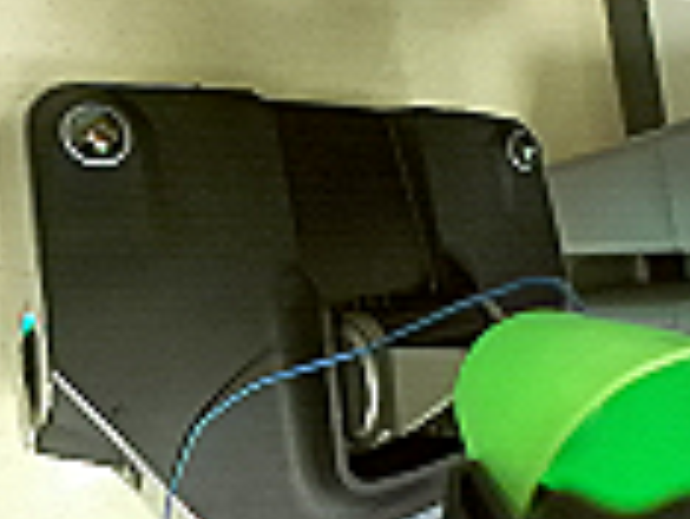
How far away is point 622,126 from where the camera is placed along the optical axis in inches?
51.14

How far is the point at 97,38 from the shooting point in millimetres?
768

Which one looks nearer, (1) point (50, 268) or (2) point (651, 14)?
(1) point (50, 268)

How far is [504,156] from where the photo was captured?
729 mm

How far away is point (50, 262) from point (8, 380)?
320 millimetres

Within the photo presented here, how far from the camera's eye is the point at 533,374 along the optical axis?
153 millimetres

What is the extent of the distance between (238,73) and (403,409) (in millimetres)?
619

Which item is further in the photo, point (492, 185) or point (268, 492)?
point (492, 185)

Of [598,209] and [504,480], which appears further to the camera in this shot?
[598,209]

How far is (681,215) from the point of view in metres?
0.82

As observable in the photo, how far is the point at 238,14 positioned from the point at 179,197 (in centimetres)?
47.8

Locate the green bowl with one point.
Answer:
(663,421)

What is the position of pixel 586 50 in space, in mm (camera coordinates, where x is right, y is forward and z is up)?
(586, 1246, 508)

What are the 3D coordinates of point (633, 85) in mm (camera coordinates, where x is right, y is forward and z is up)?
(695, 1228, 419)

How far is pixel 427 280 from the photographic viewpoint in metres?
0.65

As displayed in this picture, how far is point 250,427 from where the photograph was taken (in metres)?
0.49

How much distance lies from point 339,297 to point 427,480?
211 mm

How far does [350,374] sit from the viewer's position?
481 mm
